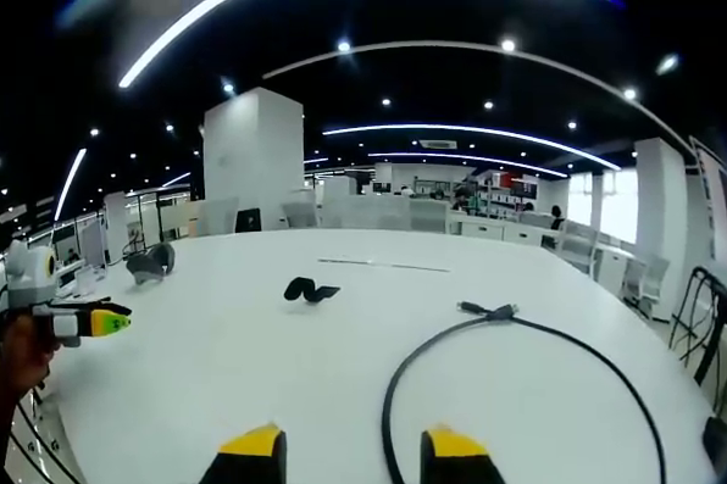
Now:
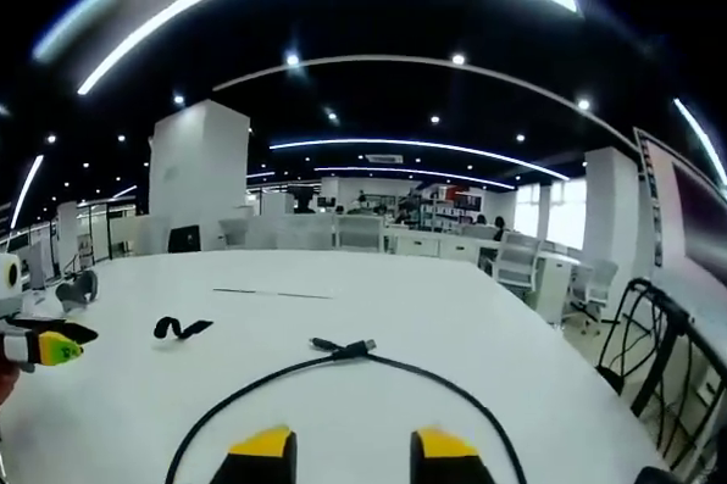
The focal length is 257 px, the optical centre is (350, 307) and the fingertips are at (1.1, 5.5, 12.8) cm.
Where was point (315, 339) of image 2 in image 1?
[463, 303]
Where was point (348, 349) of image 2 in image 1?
[498, 312]
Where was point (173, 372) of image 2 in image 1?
[311, 335]
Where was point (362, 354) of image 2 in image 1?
[509, 317]
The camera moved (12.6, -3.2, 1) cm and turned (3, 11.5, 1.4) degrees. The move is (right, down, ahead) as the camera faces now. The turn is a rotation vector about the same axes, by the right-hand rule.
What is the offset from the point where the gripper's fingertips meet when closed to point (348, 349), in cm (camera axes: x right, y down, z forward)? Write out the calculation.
Match in image 1: (498, 312)
Lens distortion: too large to triangulate
Depth by eye ≈ 29.7 cm
Right of the camera = (x - centre x) * depth / focal length = (348 - 350) * 29.7 / 257 = -0.2 cm
Down from the camera = (y - centre y) * depth / focal length = (349 - 307) * 29.7 / 257 = 4.9 cm
Offset = (right, down, depth) - fingertips = (-0.2, 4.9, 29.7) - (1.1, 5.5, 12.8) = (-1.3, -0.6, 16.9) cm
If I closed now, would that point be between the fingertips? no
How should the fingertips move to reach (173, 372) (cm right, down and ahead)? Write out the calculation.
Match in image 1: (311, 335)
Lens distortion: too large to triangulate
Depth by eye ≈ 24.6 cm
Right of the camera ≈ -21.0 cm
Down from the camera ≈ 7.7 cm
Offset = (right, down, depth) - fingertips = (-21.0, 7.7, 24.6) - (1.1, 5.5, 12.8) = (-22.1, 2.2, 11.8) cm
If I closed now, would that point be between the fingertips? no
